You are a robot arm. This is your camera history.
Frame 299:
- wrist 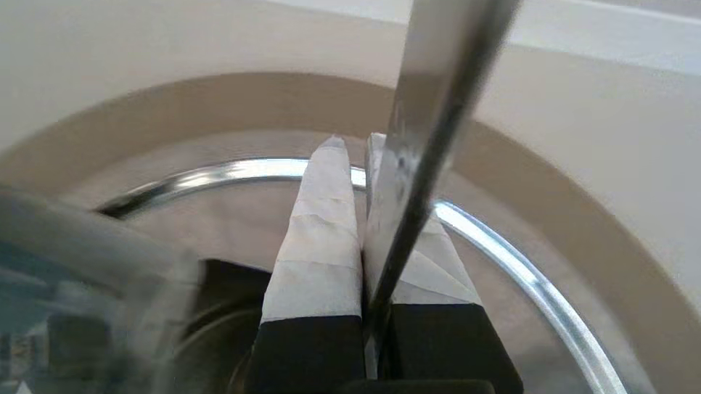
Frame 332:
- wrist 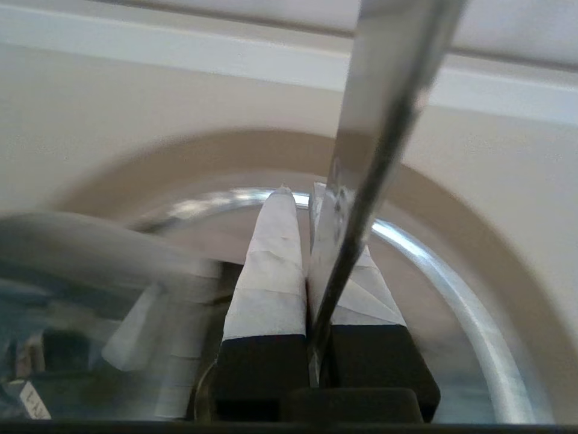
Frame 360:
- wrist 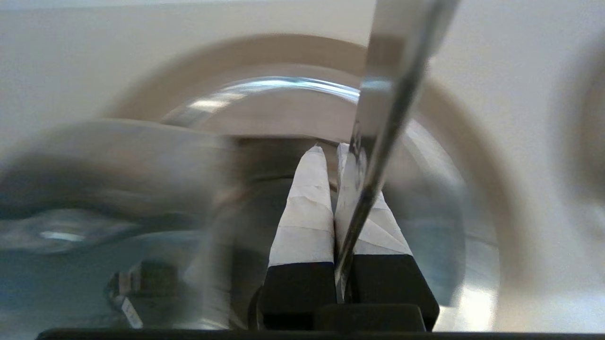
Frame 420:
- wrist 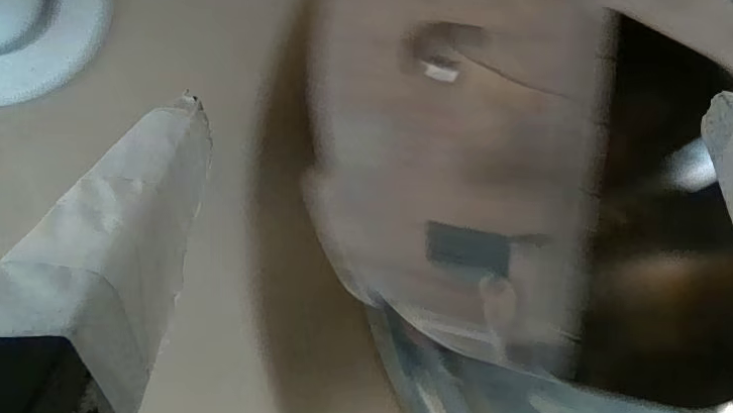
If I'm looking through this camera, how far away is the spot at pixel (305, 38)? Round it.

Roughly 20 cm.

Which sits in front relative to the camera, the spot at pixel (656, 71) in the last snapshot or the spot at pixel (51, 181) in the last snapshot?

The spot at pixel (51, 181) in the last snapshot.

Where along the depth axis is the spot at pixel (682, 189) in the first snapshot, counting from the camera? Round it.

Roughly 21 cm.

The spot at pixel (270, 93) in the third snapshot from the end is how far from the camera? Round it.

Roughly 25 cm.

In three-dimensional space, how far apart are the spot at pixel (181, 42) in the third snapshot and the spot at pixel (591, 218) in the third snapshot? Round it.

Roughly 33 cm.

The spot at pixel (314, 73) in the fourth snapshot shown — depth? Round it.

Roughly 19 cm.

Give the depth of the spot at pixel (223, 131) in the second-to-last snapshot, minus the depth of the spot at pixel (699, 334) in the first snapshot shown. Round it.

5 cm.

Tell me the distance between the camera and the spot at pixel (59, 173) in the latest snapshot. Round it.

Roughly 17 cm.

